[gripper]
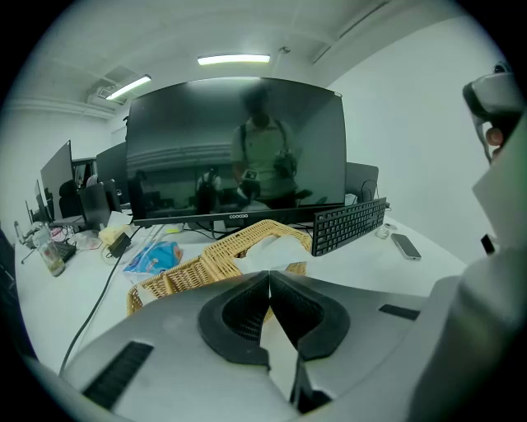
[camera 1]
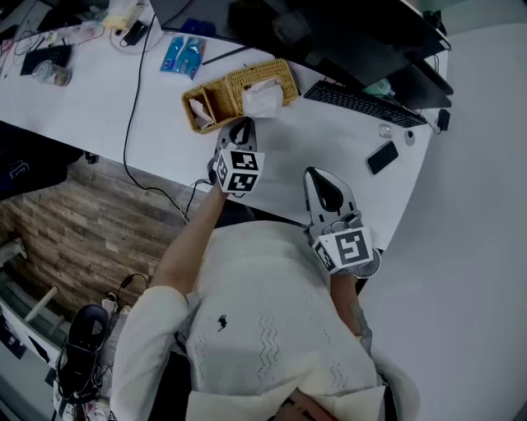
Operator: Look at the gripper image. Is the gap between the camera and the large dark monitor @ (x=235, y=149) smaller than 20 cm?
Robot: no
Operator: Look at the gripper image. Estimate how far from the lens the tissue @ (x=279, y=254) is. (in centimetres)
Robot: 17.0 cm
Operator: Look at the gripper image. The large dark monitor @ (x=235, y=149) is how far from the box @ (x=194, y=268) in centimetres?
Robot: 25.4 cm
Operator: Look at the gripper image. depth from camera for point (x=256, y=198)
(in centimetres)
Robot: 29.4 cm
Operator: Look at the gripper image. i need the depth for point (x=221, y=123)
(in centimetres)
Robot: 23.9 cm
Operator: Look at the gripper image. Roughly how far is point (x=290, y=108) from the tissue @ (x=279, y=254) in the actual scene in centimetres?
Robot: 32.9 cm
